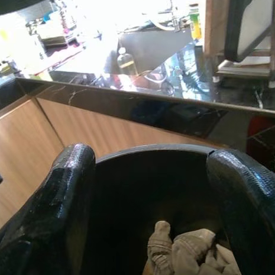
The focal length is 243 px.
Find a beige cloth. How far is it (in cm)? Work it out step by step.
Position in the image: (182, 251)
Edge pixels: (147, 247), (226, 247)
Size in pixels = 226 - 147 = 79 px
Real size ≈ 10.1 cm
Distance from the camera = focal length · real size / size in pixels = 243 · 10.1 / 79 = 31.1 cm
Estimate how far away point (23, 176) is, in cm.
121.6
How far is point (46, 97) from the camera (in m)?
1.050
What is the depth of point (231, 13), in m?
0.328
